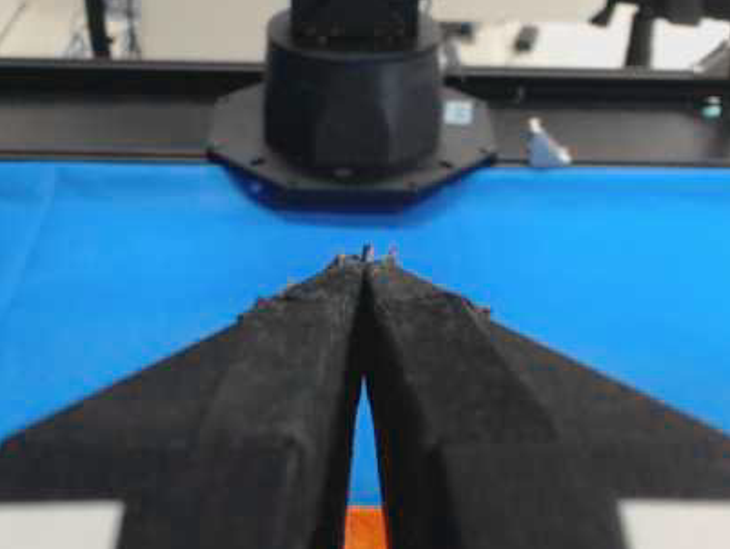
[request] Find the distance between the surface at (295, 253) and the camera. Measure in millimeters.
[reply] 719 millimeters
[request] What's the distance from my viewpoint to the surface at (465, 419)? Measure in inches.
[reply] 3.4 inches
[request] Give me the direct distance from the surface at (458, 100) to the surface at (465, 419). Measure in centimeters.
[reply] 79.9 centimeters
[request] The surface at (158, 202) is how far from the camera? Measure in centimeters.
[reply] 76.7 centimeters
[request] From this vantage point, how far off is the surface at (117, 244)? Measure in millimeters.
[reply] 721 millimeters
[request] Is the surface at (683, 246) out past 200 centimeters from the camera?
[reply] no
